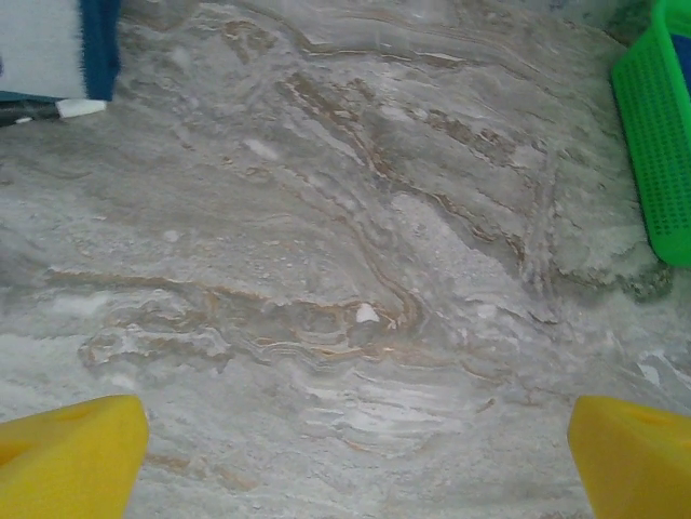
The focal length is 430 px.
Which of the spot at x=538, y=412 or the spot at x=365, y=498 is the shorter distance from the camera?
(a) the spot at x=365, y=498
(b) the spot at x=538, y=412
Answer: (a)
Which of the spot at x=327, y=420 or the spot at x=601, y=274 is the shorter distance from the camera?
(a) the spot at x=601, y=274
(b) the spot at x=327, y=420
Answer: (b)
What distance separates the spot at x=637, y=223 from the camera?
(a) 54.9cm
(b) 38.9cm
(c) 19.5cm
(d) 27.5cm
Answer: (a)
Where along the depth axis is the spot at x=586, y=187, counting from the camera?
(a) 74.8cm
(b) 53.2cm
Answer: (b)
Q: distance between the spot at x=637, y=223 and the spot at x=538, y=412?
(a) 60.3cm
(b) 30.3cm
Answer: (b)
